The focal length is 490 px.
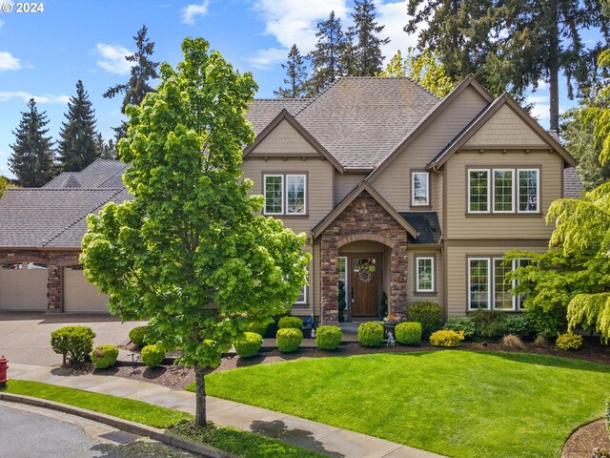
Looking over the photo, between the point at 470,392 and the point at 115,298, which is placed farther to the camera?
the point at 470,392

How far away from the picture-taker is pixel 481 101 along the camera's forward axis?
1922 cm

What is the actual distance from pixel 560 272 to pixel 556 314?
1428mm

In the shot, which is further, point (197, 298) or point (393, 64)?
point (393, 64)

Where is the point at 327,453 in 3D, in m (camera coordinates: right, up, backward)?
(0.42, -4.24, -9.17)

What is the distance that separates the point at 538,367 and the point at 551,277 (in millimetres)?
3482

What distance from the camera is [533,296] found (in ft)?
54.2

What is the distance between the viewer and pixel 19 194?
2605cm

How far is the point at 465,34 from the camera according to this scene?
1430 inches

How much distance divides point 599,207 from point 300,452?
7.82 meters

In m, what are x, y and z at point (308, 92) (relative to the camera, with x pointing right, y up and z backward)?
(0.37, 15.24, -54.16)

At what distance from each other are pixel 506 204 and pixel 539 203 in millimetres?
1170

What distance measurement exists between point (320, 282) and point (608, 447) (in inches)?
412

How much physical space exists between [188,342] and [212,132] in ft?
14.5

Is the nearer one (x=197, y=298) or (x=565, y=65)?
(x=197, y=298)

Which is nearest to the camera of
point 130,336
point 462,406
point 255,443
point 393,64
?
point 255,443

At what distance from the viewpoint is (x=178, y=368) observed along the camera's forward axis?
571 inches

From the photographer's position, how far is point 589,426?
1052 centimetres

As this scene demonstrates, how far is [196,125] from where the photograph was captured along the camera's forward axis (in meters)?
10.1

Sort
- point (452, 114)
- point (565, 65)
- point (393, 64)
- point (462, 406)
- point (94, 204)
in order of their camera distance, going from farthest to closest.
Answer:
point (393, 64) → point (565, 65) → point (94, 204) → point (452, 114) → point (462, 406)

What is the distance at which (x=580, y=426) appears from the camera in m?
10.5

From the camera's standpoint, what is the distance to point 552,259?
53.8ft

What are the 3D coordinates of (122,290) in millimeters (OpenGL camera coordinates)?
(-3683, -1241, -9805)
